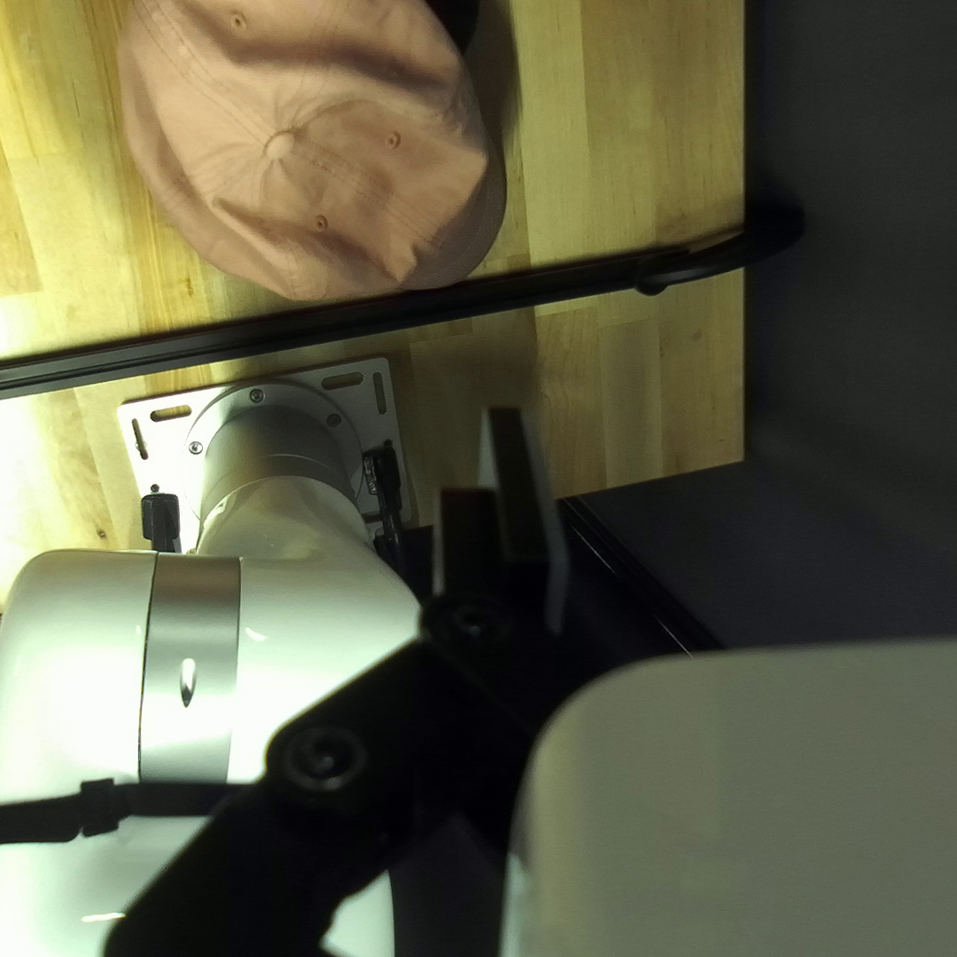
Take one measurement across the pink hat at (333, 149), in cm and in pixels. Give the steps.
Real span ~ 19.1 cm
Opposite edges: (131, 149), (496, 149)
Apparent span = 496 - 131 = 365 px
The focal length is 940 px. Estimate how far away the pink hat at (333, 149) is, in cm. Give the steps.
Distance = focal length * real span / apparent span = 940 * 19.1 / 365 = 49.2 cm
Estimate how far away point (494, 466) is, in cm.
12.5
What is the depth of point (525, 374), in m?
0.68
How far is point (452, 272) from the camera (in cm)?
59.3
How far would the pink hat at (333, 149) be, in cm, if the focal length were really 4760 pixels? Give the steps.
Distance = focal length * real span / apparent span = 4760 * 19.1 / 365 = 249.1 cm
